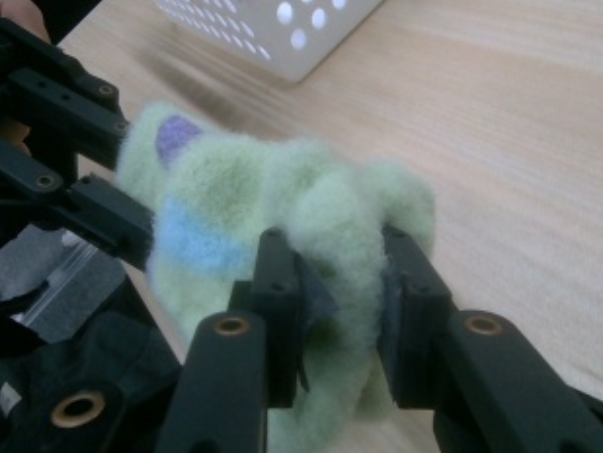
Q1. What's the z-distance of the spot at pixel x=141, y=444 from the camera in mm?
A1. 58 millimeters

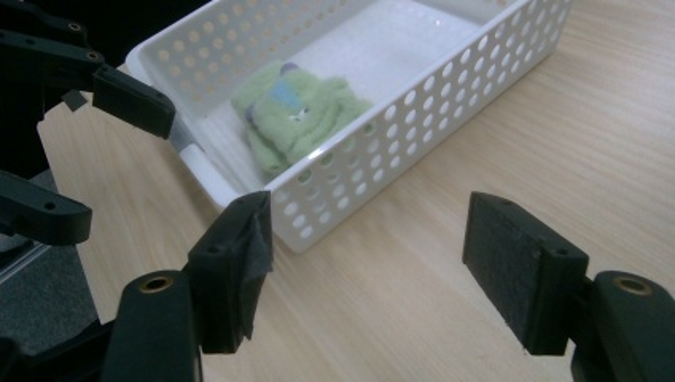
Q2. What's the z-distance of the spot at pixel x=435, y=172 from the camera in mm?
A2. 242 millimeters

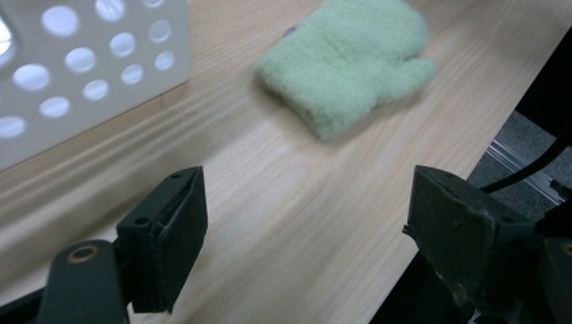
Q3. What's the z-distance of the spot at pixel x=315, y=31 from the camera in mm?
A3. 164 millimeters

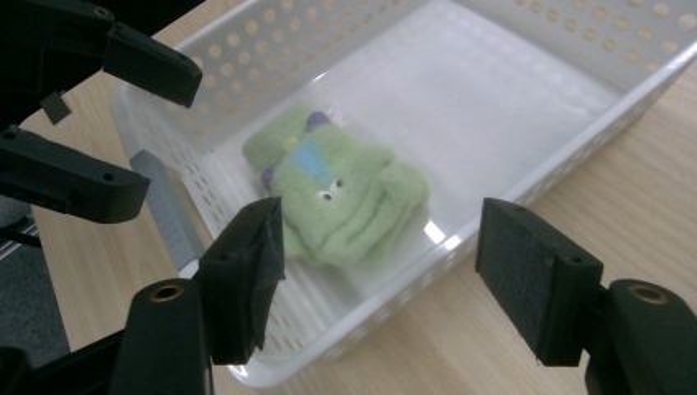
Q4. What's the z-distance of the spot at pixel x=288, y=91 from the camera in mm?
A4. 297 millimeters

